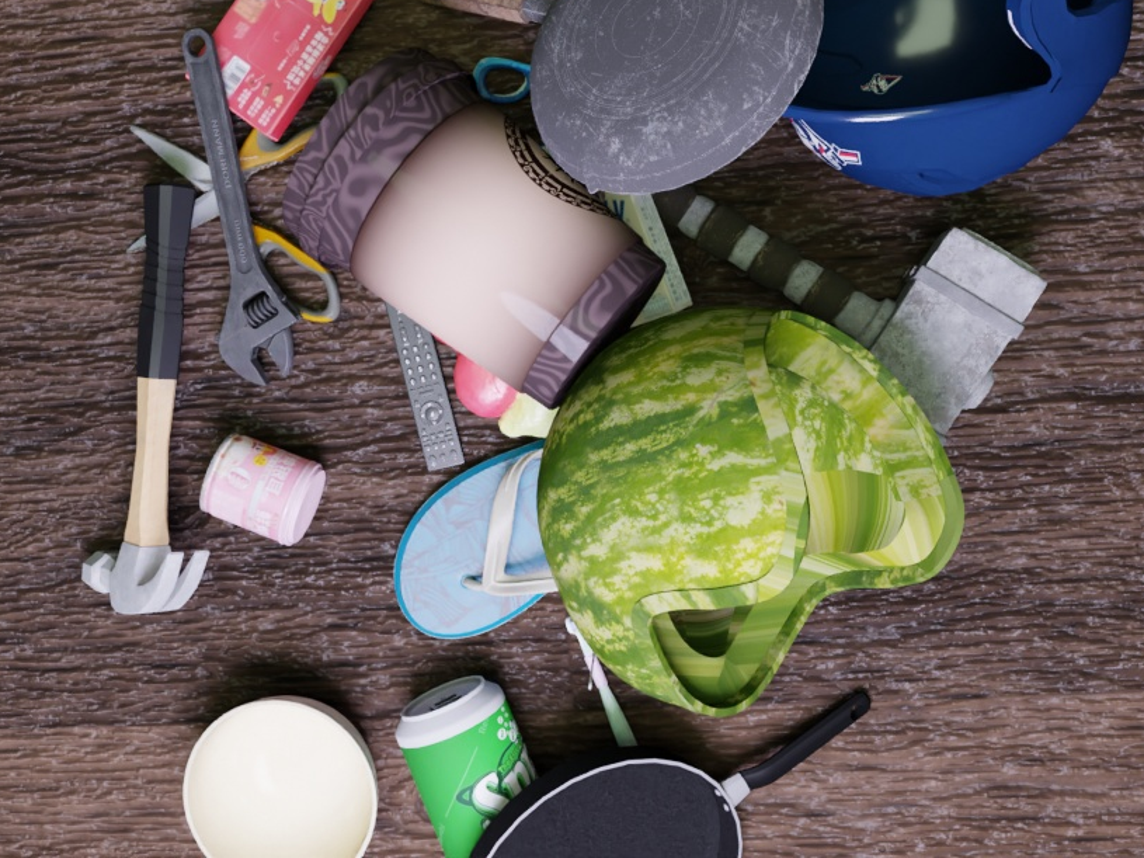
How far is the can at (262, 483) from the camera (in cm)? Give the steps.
Opposite edges: (207, 468), (316, 511)
Physical size across the view ≈ 9.0 cm
Size in pixels = √((316 − 207)² + (511 − 468)²) = 117 px
Focal length ≈ 1290 px
Depth = focal length × physical size / size in pixels = 1290 × 9.0 / 117 = 99.2 cm
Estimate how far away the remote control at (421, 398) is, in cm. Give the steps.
Opposite edges: (393, 306), (435, 471)
Physical size across the view ≈ 13.2 cm
Size in pixels = √((435 − 393)² + (471 − 306)²) = 170 px
Depth = focal length × physical size / size in pixels = 1290 × 13.2 / 170 = 100.2 cm
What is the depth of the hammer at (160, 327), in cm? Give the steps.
Opposite edges: (190, 188), (119, 613)
Physical size across the view ≈ 32.9 cm
Size in pixels = √((190 − 119)² + (613 − 188)²) = 431 px
Depth = focal length × physical size / size in pixels = 1290 × 32.9 / 431 = 98.5 cm
